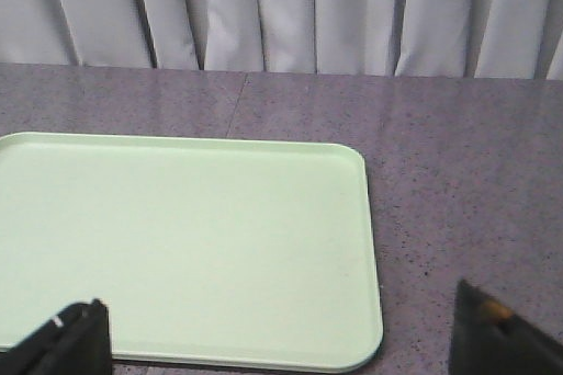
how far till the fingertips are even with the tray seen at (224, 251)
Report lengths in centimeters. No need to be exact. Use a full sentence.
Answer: The forward offset of the tray seen at (224, 251) from the gripper's fingertips along the gripper's axis is 28 cm.
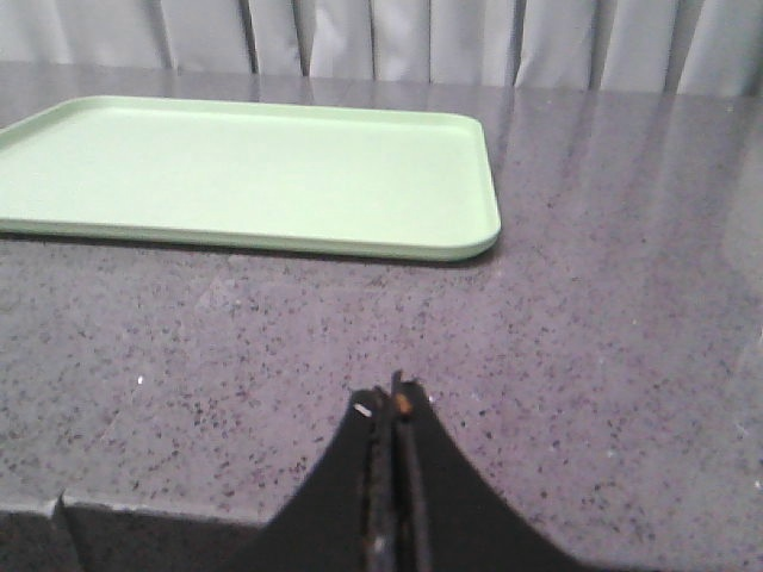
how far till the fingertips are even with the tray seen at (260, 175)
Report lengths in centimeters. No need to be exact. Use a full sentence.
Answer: The forward offset of the tray seen at (260, 175) from the gripper's fingertips along the gripper's axis is 32 cm.
